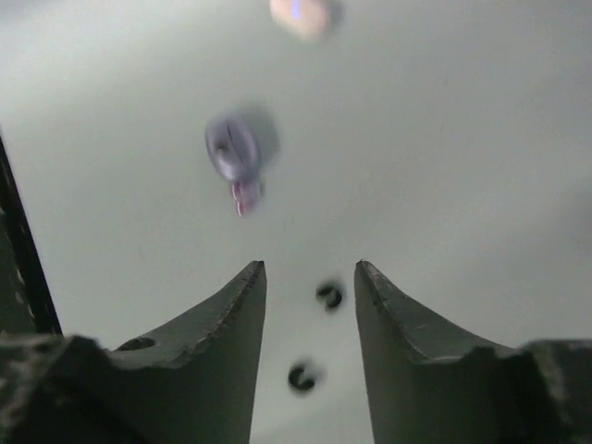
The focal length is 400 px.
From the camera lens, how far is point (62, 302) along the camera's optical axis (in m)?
0.402

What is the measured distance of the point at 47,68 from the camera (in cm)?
43.1

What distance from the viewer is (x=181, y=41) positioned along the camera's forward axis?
42.4cm

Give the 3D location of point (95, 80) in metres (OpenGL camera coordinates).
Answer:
(-0.211, 0.150, -0.426)

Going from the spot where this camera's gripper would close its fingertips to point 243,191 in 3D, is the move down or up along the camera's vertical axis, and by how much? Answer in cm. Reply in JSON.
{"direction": "up", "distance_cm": 4.8}

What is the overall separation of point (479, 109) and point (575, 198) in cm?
12.8

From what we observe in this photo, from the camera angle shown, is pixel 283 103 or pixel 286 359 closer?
pixel 286 359

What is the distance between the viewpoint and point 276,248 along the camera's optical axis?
39.1 cm

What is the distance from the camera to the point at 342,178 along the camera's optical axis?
0.395m

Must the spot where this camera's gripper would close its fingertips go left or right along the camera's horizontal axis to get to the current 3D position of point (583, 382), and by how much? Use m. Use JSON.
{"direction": "right", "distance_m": 0.018}

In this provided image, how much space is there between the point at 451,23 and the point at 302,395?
0.403 metres

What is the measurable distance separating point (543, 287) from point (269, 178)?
0.285 metres

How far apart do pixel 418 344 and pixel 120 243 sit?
15.11 inches

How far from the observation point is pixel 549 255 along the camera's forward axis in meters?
0.372

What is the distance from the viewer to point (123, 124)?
16.46 inches

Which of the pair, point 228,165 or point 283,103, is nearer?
point 228,165

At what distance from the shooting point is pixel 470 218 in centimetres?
38.1

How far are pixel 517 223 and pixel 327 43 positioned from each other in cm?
26.4

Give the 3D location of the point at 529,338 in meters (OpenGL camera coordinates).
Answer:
(0.221, -0.110, -0.364)

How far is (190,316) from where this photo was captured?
9.0 centimetres

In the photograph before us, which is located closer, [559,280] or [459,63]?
[559,280]

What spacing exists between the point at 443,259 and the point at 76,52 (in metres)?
0.438

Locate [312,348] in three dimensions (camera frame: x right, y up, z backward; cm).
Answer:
(1.6, -12.0, -37.8)

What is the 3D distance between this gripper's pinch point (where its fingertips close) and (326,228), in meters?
0.242

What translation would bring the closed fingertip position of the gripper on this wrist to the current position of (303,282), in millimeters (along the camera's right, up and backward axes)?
(3, -41, -236)
